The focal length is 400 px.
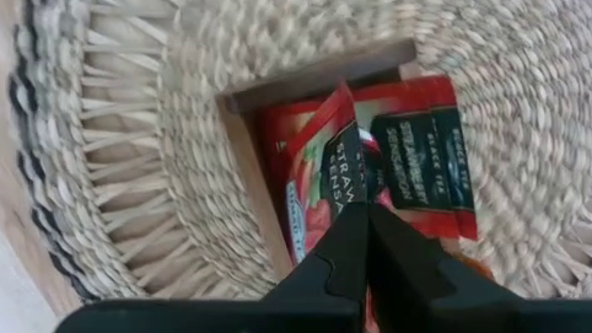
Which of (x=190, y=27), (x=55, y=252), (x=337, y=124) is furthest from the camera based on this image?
(x=55, y=252)

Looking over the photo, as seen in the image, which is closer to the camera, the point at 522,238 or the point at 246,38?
the point at 246,38

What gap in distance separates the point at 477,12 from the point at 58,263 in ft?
0.816

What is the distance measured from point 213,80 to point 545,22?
0.179 m

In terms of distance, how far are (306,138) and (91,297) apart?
0.156 meters

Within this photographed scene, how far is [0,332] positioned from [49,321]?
24 mm

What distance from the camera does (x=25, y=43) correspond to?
185 millimetres

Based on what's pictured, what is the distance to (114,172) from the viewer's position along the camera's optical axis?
0.666 ft

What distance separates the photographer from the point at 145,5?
185mm

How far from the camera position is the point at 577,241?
0.771 ft

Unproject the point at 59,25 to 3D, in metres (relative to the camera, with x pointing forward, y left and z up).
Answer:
(0.183, 0.106, 0.064)

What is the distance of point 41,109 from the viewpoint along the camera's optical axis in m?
0.192

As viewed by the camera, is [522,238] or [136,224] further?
[522,238]

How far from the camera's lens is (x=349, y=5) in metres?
0.191

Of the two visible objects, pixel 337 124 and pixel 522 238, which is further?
pixel 522 238

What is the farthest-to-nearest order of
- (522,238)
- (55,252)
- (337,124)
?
1. (522,238)
2. (55,252)
3. (337,124)

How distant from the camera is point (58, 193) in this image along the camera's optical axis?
0.660 feet

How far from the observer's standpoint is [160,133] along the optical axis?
200 millimetres

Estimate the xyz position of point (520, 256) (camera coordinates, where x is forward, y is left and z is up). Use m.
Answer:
(0.234, -0.136, -0.055)

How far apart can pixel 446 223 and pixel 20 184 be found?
0.199 m

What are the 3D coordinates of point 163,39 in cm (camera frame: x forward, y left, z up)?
(18.9, 6.2, 5.9)

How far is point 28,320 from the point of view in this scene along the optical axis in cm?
22.1

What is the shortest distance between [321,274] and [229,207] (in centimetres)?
14.9
